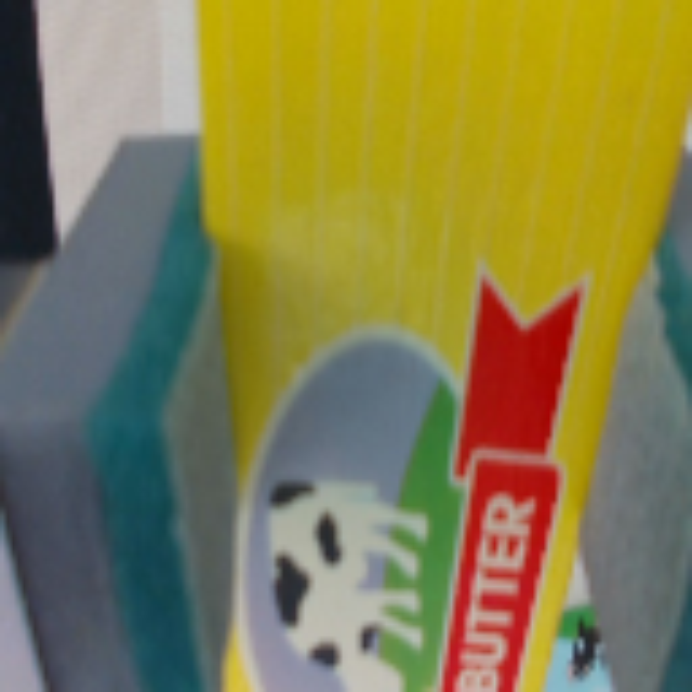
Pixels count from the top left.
So how far away from us is the box @ (408, 327) in this picture?

0.063 m.

Tell me if the point at (294, 575) is nearer to the camera than 0.04 m. Reply YES or NO.

NO.

Less than 0.045 m between the lens and the point at (581, 251)? Reply YES or NO.

NO.

